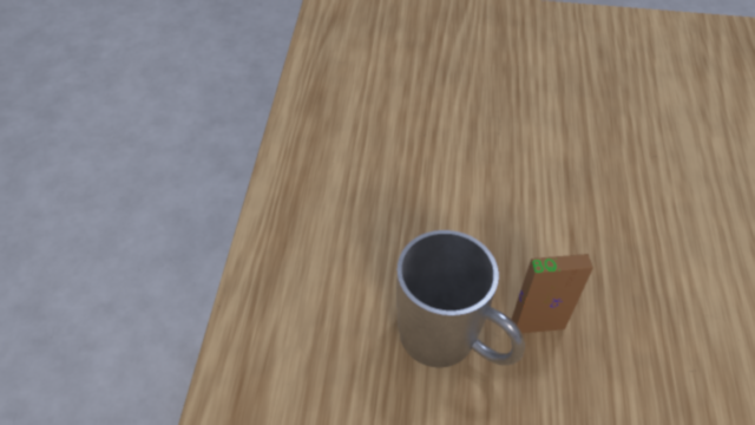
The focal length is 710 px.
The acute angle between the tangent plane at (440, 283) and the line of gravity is 5°.
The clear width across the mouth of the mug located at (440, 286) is 7.1 cm.
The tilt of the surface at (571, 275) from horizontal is 89°.
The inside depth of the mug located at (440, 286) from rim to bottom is 9.7 cm.
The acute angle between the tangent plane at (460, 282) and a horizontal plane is 86°.
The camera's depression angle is 52°.
